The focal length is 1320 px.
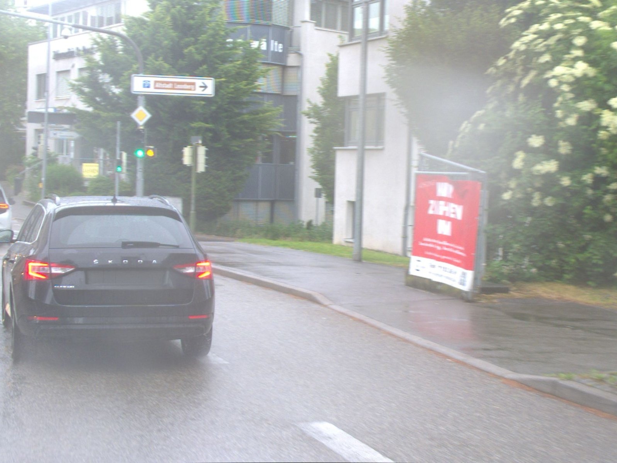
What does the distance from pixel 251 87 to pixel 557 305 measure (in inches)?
1467

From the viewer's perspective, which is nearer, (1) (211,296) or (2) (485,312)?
(1) (211,296)

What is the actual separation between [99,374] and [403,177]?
24387mm

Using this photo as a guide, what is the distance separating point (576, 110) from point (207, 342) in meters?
11.0

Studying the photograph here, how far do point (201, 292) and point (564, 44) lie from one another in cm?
1227

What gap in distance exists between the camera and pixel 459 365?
12.3m

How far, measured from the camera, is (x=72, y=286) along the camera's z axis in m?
10.6

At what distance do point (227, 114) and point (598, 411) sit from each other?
46.3m

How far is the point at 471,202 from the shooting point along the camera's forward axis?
18.5 m

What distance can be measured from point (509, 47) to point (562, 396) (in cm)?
1381

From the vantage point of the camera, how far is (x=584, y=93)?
21167mm

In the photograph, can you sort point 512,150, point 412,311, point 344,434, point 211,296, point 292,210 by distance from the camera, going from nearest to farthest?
point 344,434 → point 211,296 → point 412,311 → point 512,150 → point 292,210

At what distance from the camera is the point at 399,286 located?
20307mm

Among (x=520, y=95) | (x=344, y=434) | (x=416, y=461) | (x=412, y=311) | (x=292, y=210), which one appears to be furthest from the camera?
(x=292, y=210)

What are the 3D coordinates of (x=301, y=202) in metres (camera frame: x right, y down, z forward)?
(-0.34, -1.40, 63.90)

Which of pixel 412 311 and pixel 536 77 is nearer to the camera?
pixel 412 311

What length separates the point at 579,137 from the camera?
2083cm

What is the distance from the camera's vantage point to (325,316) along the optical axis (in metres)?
16.8

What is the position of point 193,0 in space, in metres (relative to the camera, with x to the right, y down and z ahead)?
(-4.76, -9.54, 54.84)

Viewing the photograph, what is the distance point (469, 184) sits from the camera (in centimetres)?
1845

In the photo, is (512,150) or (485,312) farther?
(512,150)

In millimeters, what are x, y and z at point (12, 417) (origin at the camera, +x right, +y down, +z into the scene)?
(-2301, 1436, 10264)

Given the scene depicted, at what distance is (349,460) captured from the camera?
7722mm
